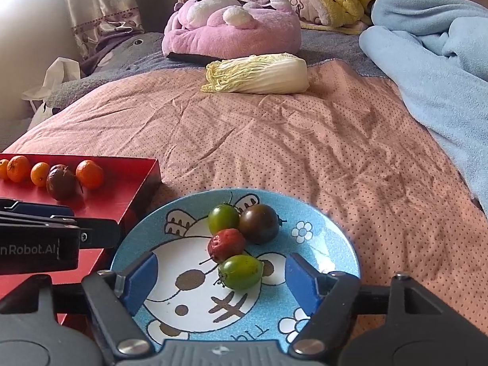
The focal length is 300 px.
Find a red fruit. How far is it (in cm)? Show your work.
Pixel: (227, 243)
Endpoints: (208, 252), (243, 236)
Apparent size = √((243 - 208)² + (252 - 236)²) = 38 px
Actual size ≈ 3.4 cm
Distance = focal length × actual size / apparent size = 300 × 3.4 / 38 = 26.8 cm
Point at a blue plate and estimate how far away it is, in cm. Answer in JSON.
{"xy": [188, 304], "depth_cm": 22.8}
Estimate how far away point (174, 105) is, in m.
0.53
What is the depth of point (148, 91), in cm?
59.8
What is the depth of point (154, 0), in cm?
166.1
